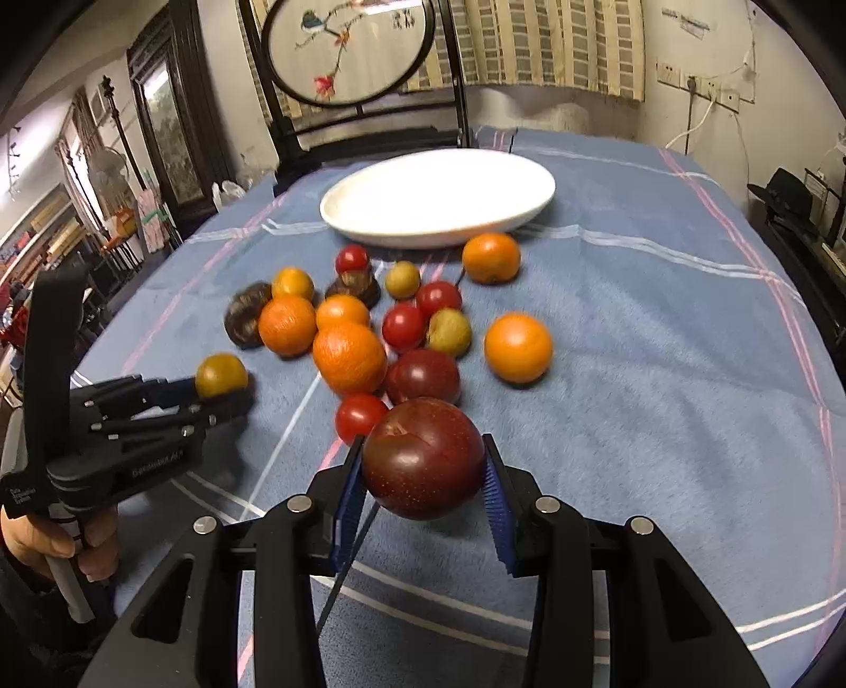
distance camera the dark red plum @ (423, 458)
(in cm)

9.5 centimetres, roughly.

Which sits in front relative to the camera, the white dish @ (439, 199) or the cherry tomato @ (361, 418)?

The cherry tomato is closer.

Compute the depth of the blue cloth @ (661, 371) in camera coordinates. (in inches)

Its depth is about 6.3 inches.

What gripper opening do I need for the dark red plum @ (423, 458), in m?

About 0.041 metres.

